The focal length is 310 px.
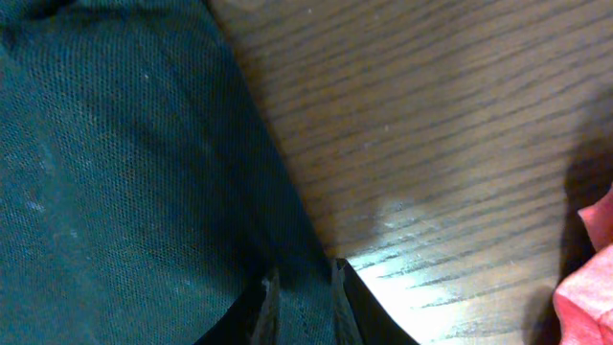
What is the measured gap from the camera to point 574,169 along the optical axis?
8.9 centimetres

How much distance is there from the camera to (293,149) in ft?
0.306

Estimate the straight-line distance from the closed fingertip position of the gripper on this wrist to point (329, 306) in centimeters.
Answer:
1.3

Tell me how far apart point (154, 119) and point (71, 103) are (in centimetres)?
2.2

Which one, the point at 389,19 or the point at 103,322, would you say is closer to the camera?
the point at 389,19

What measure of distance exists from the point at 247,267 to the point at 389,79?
0.233 ft

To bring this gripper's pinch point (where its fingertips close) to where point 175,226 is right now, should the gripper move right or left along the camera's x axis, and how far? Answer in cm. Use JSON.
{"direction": "left", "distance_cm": 3.8}

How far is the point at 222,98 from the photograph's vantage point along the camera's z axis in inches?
3.43

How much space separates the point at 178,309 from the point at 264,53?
3.38 inches

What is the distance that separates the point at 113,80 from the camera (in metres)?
0.084

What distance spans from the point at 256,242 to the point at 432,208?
55 mm

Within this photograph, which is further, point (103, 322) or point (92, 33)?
point (103, 322)

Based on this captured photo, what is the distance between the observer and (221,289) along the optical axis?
0.098 meters

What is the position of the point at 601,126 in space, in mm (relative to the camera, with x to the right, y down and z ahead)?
(83, -13, 86)

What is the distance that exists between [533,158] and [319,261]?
0.230 ft

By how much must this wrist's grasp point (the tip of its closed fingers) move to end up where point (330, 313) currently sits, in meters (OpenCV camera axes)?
(0.009, 0.011, 0.005)

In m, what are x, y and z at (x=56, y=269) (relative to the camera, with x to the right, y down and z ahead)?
(-0.084, 0.033, 0.104)

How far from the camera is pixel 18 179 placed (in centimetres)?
9.5

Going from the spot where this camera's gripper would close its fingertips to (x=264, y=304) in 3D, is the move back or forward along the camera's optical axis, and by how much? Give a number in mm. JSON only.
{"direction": "back", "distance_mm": 27}

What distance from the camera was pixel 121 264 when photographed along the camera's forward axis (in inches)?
3.87

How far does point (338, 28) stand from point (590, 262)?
9.5cm

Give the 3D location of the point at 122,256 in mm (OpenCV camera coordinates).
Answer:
(-57, 27, 97)

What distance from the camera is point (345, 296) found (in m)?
0.072

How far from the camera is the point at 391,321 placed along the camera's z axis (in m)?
0.061

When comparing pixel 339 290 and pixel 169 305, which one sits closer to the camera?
pixel 339 290
